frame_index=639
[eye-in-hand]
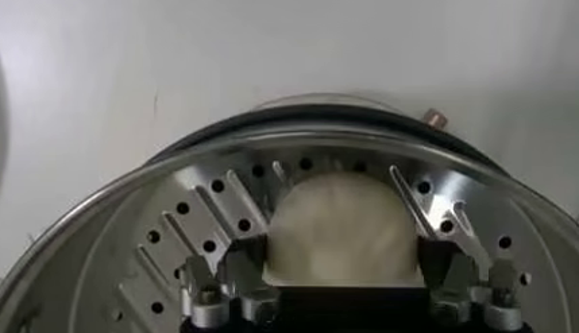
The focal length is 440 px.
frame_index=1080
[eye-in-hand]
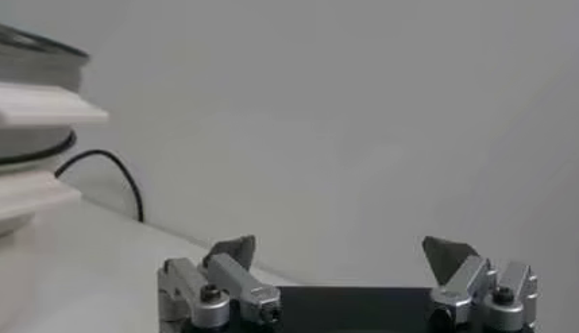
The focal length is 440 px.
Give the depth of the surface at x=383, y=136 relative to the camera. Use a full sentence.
The camera is separated from the surface at x=383, y=136 by 0.523 meters.
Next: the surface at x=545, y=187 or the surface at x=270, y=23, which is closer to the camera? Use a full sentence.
Of the surface at x=545, y=187 and the surface at x=270, y=23, nearest the camera position is the surface at x=545, y=187.
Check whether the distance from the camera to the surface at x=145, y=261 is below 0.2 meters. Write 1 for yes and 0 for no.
0
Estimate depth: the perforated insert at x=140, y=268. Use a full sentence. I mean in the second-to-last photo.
The camera sees the perforated insert at x=140, y=268 at a depth of 0.252 meters.
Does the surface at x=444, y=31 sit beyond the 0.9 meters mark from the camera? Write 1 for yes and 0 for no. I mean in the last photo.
0
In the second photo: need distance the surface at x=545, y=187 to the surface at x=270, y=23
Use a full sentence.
The vector from the surface at x=545, y=187 to the surface at x=270, y=23 has a length of 0.380 meters.
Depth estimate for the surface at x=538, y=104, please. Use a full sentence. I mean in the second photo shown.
Relative to the camera, the surface at x=538, y=104 sits at a depth of 0.462 meters.
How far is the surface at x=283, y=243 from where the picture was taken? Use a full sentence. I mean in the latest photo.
The photo places the surface at x=283, y=243 at a depth of 0.573 meters.
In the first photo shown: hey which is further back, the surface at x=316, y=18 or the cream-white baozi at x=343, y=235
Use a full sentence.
Seen from the camera, of the surface at x=316, y=18 and the cream-white baozi at x=343, y=235 the further one is the surface at x=316, y=18.
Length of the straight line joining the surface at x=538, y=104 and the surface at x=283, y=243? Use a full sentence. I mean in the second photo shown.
From the surface at x=538, y=104 to the surface at x=283, y=243 it is 0.342 meters.
